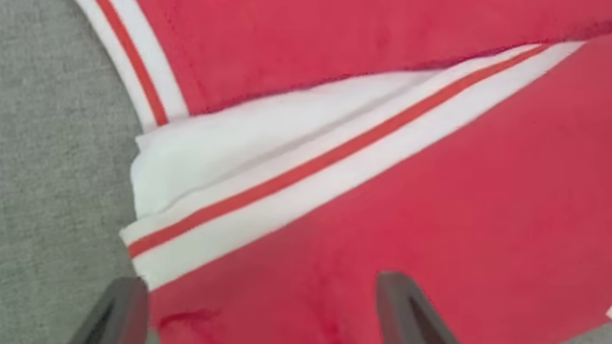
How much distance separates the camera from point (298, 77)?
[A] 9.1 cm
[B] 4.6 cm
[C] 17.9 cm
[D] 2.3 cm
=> C
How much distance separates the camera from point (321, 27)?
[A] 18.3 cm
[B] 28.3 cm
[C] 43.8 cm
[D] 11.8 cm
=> A
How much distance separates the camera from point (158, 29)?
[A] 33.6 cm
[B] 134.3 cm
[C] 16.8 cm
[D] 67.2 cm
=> C
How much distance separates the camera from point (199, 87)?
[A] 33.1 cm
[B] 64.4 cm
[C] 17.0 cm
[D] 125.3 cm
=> C
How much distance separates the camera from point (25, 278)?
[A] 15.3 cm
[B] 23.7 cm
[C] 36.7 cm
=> A
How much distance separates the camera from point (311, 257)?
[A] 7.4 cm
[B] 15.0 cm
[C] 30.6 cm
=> B
